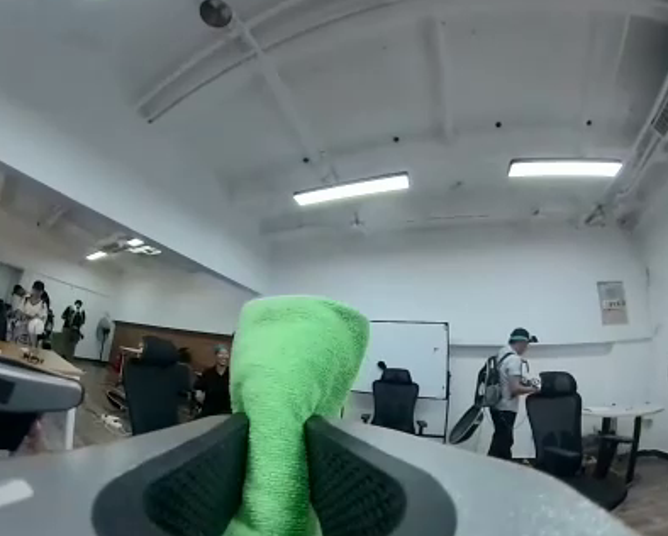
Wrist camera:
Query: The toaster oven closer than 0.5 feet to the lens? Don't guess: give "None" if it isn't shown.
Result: None
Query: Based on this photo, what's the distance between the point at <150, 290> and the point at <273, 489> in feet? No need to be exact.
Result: 22 feet
